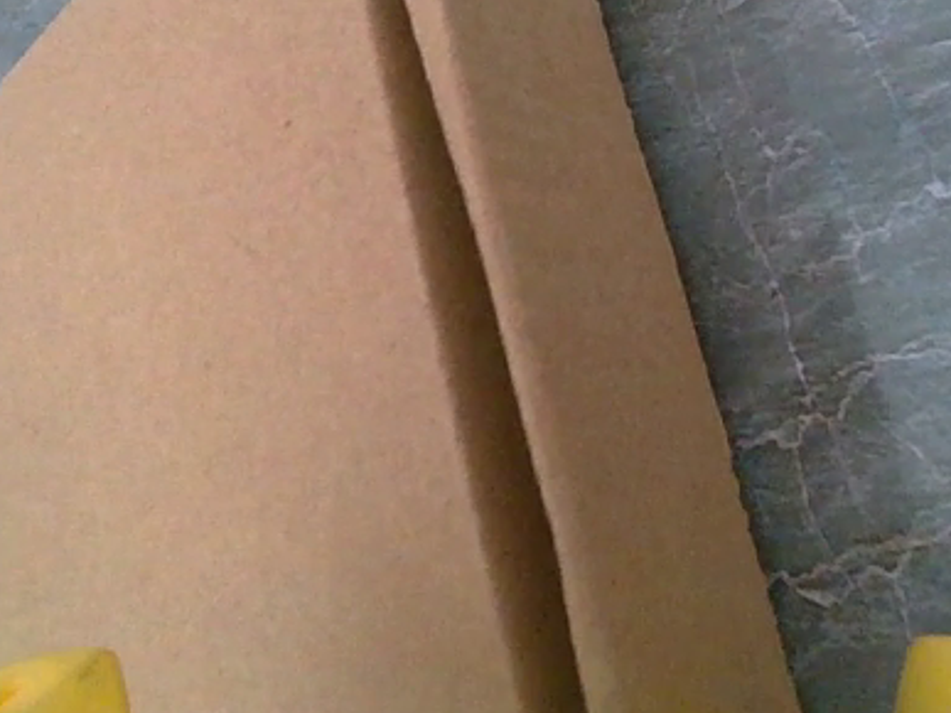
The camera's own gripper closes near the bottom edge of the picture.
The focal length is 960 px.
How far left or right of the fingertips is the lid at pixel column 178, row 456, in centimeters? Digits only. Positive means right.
-4.5

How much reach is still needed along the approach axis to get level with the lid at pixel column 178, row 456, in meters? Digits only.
0.042

